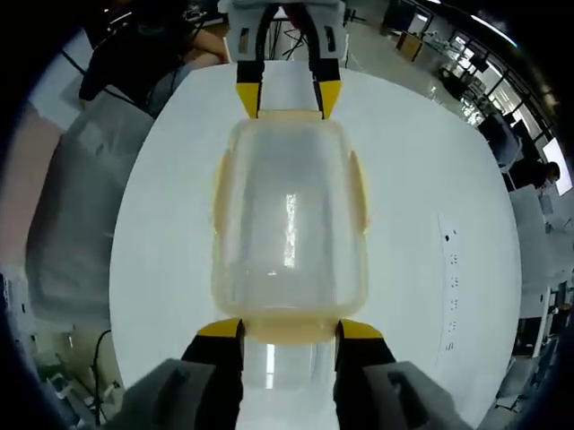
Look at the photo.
[INFO] point [157, 239] camera depth: 222 mm.
[INFO] nearer the camera, point [219, 135] or point [171, 309]: Point [171, 309].
[INFO] point [420, 350] vs point [271, 97] nearer: Point [420, 350].
[INFO] distance camera to point [362, 277]: 220 mm.
[INFO] sensor-to-point [298, 378] distance: 187 mm.
